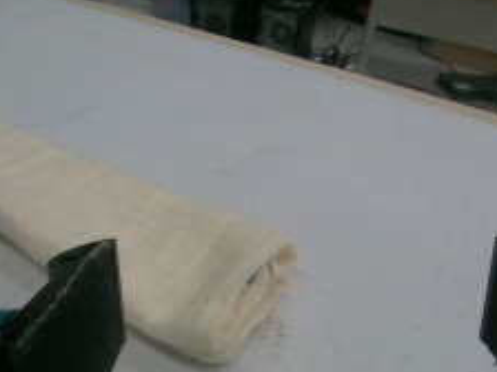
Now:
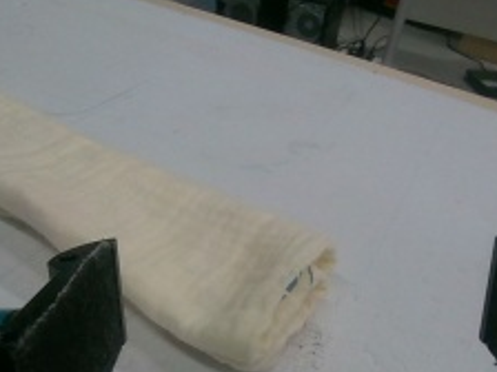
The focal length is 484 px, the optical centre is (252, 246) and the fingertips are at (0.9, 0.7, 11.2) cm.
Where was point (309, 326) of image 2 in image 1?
[272, 319]
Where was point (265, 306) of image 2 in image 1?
[225, 299]
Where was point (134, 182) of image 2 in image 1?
[103, 189]
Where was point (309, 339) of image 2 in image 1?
[272, 331]
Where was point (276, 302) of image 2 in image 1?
[236, 295]
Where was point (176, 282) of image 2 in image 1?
[144, 281]
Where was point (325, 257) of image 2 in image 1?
[285, 254]
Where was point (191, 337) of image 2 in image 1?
[157, 331]
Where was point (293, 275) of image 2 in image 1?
[253, 270]
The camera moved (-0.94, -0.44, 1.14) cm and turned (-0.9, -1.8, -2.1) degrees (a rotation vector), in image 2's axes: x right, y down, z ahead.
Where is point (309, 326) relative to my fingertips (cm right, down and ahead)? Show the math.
Same point in image 1: (272, 319)
Lens distortion: small
Corrected for the turn = (272, 319) rotated by (0.9, 1.8, 2.1) degrees = (285, 312)
Shift in x = 285 - 309 = -24 px
Pixels from centre = 285 - 252 = 33 px
Depth = (focal length × move right - pixels from centre × move ahead) / shift = (484 × (-0.94) - 33 × 1.14) / (-24) = (-454.96 - 37.62) / (-24) = -492.58 / (-24) = 20.5 cm
Right of the camera = (x - centre x) × depth / focal length = (309 - 252) × 20.5 / 484 = 2.4 cm
Down from the camera = (y - centre y) × depth / focal length = (326 - 246) × 20.5 / 484 = 3.4 cm
Offset = (right, down, depth) - fingertips = (2.4, 3.4, 20.5) - (0.9, 0.7, 11.2) = (1.5, 2.7, 9.3) cm
If I closed now, would that point be between the fingertips? no
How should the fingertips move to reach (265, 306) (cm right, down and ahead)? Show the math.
Same point in image 1: (225, 299)
Lens distortion: small
Corrected for the turn = (225, 299) rotated by (0.9, 1.8, 2.1) degrees = (238, 291)
Shift in x = 238 - 265 = -27 px
Pixels from centre = 238 - 252 = -14 px
Depth = (focal length × move right - pixels from centre × move ahead) / shift = (484 × (-0.94) - (-14) × 1.14) / (-27) = (-454.96 - (-15.96)) / (-27) = -439 / (-27) = 16.3 cm
Right of the camera = (x - centre x) × depth / focal length = (265 - 252) × 16.3 / 484 = 0.4 cm
Down from the camera = (y - centre y) × depth / focal length = (306 - 246) × 16.3 / 484 = 2.0 cm
Offset = (right, down, depth) - fingertips = (0.4, 2.0, 16.3) - (0.9, 0.7, 11.2) = (-0.5, 1.3, 5.1) cm
If I closed now, would that point be between the fingertips? no
